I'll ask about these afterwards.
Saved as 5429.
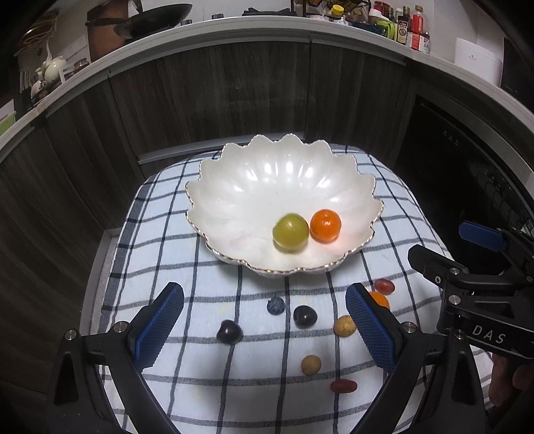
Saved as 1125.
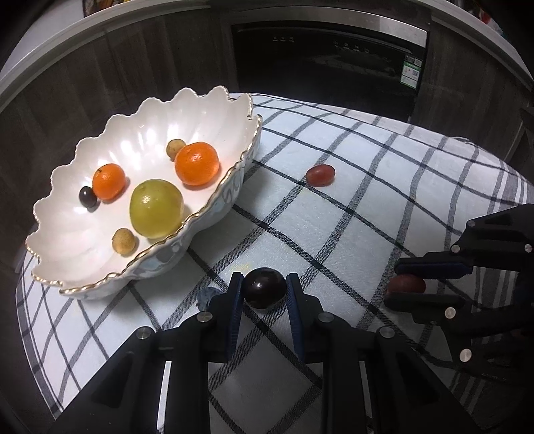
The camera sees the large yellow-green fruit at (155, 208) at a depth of 14 cm.
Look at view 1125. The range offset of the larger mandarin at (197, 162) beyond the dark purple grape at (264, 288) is 6 cm.
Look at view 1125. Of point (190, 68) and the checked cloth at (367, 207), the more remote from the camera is point (190, 68).
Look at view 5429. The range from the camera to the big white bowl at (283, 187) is 37 cm.
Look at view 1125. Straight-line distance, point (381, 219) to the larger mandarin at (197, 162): 17 cm.
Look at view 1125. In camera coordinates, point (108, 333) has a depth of 12 cm.
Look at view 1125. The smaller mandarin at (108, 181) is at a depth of 18 cm.
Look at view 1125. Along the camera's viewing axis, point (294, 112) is 27 cm out.
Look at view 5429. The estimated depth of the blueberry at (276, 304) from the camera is 23 cm.
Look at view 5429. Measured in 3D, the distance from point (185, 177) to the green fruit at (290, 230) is 27 cm.
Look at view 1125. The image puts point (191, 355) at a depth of 6 cm.
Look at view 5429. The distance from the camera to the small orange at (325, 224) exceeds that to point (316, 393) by 11 cm.
